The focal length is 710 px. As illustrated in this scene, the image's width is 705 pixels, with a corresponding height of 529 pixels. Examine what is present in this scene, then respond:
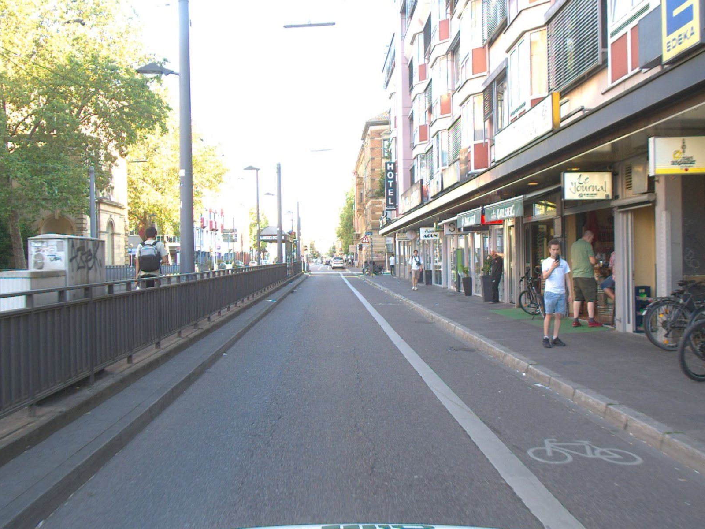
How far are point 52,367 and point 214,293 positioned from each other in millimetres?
8587

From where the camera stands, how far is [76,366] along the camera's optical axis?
6575 mm

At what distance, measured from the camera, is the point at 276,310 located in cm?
2021

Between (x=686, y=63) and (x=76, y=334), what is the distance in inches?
287

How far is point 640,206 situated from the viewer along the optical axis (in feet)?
42.8

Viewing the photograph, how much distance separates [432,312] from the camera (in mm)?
19411

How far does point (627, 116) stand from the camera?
10.5m

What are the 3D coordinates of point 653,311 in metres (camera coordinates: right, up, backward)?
(4.50, -0.67, -10.72)

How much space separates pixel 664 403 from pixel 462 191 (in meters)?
15.6

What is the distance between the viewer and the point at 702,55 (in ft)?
26.2

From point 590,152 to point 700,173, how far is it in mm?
2527

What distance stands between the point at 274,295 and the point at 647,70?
55.2 ft

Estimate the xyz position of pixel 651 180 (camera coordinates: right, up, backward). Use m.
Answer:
(4.93, 1.32, -11.80)

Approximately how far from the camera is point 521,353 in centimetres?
1073

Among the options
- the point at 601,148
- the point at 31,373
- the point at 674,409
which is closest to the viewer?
the point at 31,373

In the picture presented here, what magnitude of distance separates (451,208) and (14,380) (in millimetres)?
25072

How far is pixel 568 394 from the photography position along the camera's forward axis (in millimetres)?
8294

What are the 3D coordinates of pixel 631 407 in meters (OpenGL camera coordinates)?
(2.70, -1.31, -6.94)

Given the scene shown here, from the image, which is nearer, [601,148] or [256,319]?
[601,148]

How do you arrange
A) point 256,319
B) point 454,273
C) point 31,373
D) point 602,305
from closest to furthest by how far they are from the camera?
point 31,373, point 602,305, point 256,319, point 454,273

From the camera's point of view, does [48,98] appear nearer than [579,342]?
No

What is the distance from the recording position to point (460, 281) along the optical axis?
2908 cm

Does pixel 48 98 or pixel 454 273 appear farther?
pixel 48 98
